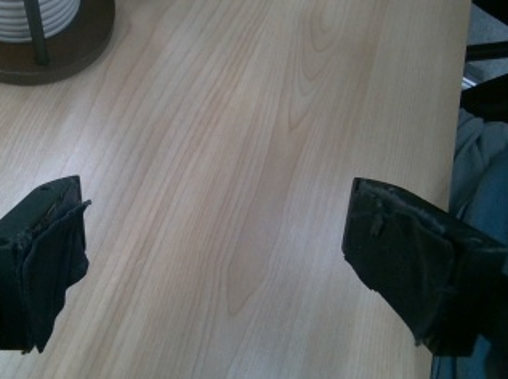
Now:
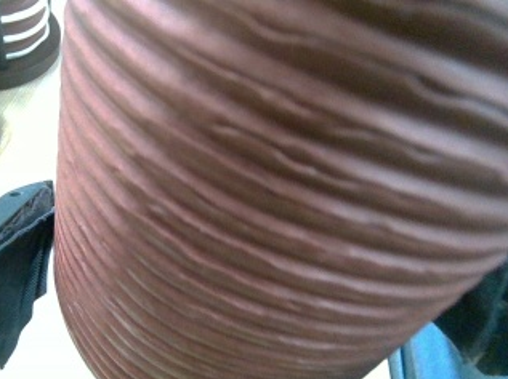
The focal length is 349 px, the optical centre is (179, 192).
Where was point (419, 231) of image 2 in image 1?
out of view
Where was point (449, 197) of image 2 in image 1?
out of view
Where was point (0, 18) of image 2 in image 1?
out of view
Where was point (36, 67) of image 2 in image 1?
out of view
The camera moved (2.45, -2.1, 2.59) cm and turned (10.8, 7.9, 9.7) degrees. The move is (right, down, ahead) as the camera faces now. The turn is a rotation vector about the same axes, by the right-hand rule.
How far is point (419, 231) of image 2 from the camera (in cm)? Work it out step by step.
Same point in image 1: out of view, so can't triangulate
Depth: about 4.4 cm
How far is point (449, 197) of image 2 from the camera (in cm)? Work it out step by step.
Same point in image 1: out of view, so can't triangulate
Depth: about 4.3 cm
